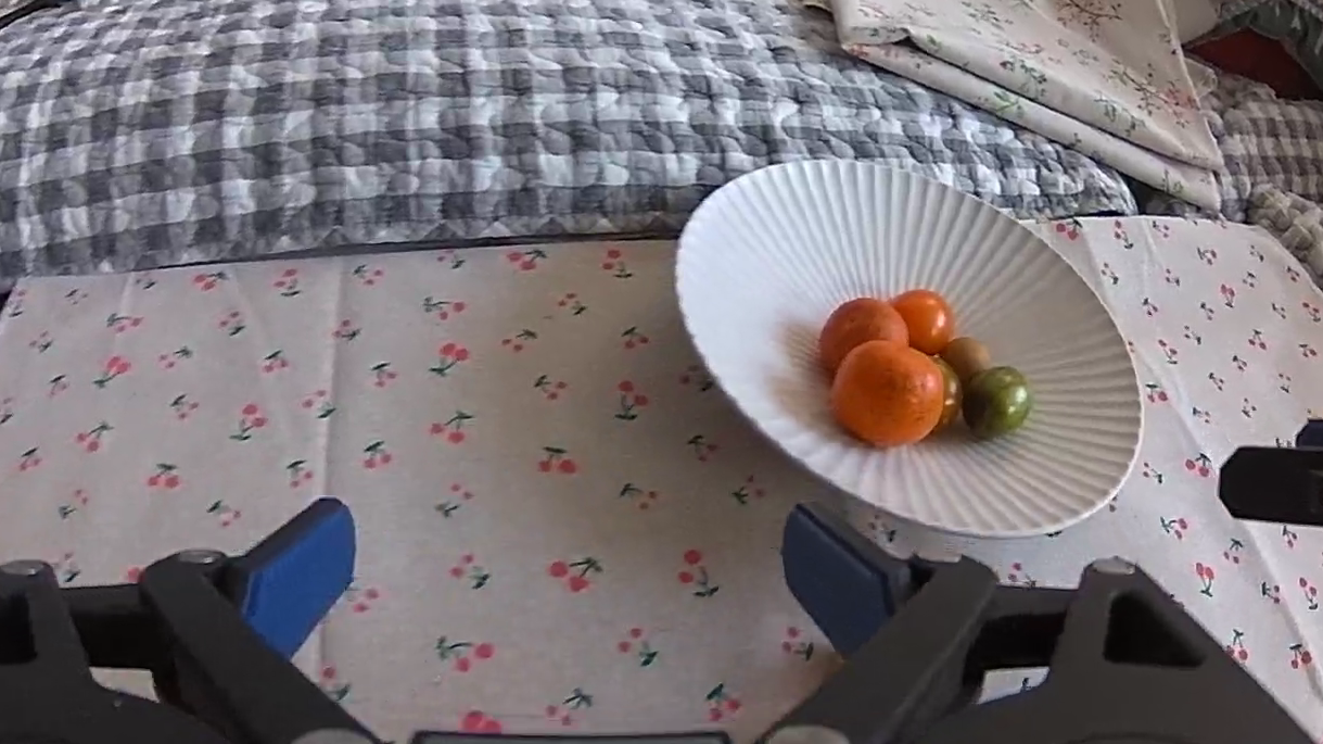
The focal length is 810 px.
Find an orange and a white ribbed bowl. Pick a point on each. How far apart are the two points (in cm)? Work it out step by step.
Orange: at (890, 393), depth ≈ 27.2 cm
White ribbed bowl: at (805, 236), depth ≈ 36.7 cm
Offset in the image plane ≈ 6.6 cm
Depth offset = 36.7 - 27.2 = 9.5 cm
Distance = √(offset in the image plane² + depth offset²) = √(6.6² + 9.5²) = 11.6 cm
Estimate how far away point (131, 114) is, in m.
0.367
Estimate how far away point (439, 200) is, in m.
0.378
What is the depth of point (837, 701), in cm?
6.6
